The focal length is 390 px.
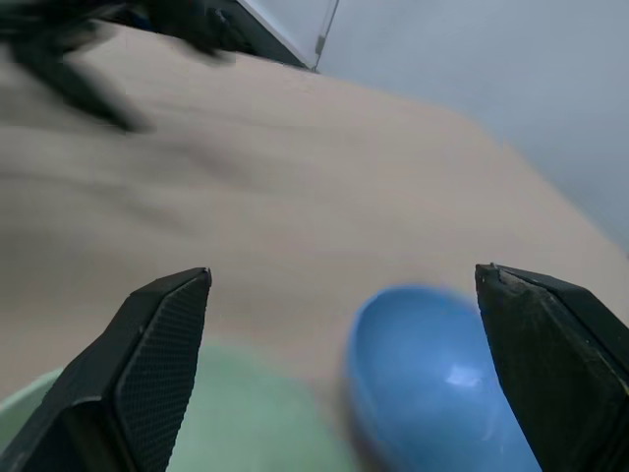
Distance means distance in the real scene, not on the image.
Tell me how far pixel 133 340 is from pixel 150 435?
0.017 metres

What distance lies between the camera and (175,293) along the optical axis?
8.0 centimetres

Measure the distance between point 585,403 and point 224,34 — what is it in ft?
0.900

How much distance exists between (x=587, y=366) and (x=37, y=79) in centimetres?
27.0

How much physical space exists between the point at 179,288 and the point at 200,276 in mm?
14

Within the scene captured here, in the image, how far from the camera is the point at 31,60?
20.9cm

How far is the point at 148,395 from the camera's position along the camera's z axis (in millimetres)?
66

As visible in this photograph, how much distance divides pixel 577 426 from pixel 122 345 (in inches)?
3.00

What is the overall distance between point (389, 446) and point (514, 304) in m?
0.121

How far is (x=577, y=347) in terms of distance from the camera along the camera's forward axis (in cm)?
6.3

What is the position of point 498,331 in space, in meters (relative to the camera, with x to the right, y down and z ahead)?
(0.044, 0.022, 0.090)

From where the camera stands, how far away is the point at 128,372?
0.060 meters

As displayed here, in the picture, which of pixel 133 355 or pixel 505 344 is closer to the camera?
pixel 133 355

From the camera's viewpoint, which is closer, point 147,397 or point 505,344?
point 147,397

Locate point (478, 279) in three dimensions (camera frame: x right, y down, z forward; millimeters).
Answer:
(45, 12, 103)

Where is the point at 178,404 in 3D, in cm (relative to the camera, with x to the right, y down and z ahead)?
(-2.7, 3.4, 7.8)

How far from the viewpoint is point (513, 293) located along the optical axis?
0.273 ft

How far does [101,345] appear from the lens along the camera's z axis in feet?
0.213

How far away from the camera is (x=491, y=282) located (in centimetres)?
9.4

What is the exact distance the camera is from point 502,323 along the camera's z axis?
8.8cm
